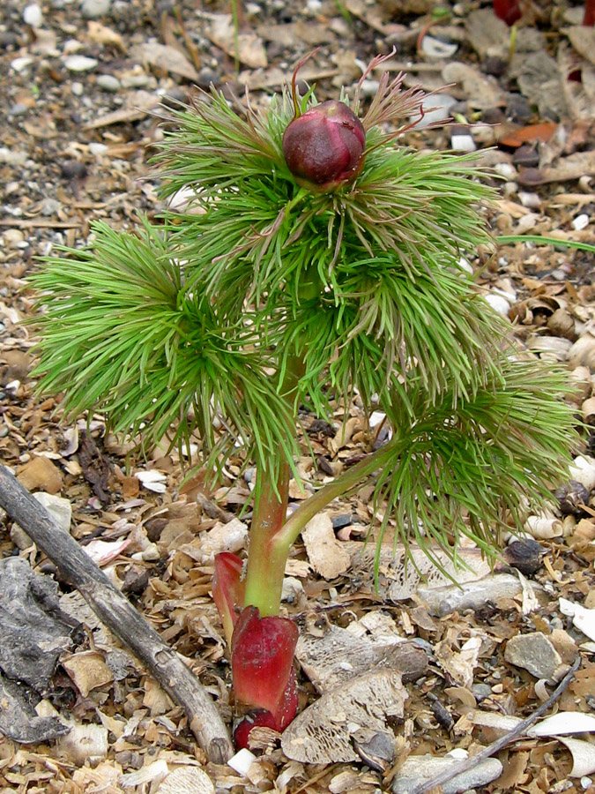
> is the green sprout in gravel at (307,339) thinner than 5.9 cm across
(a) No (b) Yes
(a)
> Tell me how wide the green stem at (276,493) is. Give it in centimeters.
0.8 cm
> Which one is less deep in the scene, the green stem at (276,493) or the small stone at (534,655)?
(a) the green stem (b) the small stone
(a)
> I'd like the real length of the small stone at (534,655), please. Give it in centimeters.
1.7 cm
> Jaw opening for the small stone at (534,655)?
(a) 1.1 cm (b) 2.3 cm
(a)
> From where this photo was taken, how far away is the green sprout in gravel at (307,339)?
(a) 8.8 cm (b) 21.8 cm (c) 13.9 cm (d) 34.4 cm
(d)
